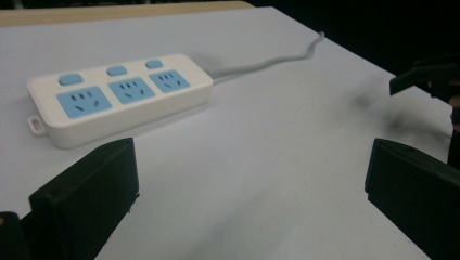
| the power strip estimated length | 0.16 m |
